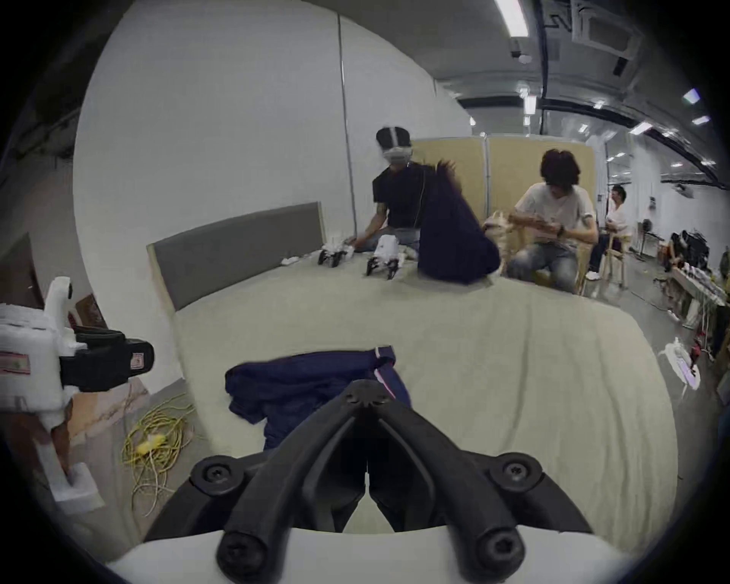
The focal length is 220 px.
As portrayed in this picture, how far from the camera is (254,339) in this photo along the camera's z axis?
63.2 cm

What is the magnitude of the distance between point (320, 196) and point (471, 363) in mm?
1562

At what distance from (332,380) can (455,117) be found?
5.20m

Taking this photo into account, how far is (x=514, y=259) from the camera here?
108.2 cm

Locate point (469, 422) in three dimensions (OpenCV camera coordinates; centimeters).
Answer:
(19.4, 24.2, 32.4)

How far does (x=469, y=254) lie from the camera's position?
2.682 ft

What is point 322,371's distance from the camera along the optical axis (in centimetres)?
40.6

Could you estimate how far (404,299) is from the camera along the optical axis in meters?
0.80

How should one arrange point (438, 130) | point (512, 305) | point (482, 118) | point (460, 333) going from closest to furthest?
1. point (460, 333)
2. point (512, 305)
3. point (438, 130)
4. point (482, 118)

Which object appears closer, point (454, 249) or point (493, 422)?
point (493, 422)

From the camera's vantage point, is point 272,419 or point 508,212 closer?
point 272,419

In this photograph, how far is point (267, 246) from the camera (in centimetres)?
126.0

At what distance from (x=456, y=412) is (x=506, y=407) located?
0.359 feet

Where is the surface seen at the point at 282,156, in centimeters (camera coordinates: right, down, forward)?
(-57.0, -93.5, 123.5)

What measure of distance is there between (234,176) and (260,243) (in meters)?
0.47

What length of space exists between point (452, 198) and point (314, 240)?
1058 millimetres

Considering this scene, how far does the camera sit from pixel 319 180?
151.6cm

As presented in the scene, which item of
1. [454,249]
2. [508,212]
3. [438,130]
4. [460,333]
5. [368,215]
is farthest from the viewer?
[438,130]

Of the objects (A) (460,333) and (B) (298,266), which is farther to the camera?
(B) (298,266)

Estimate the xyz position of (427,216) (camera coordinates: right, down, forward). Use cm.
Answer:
(26.1, -32.0, 85.0)

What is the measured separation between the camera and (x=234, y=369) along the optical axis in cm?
41.4

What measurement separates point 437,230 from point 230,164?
1.24 meters

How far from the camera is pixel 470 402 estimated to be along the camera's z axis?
1.198 ft
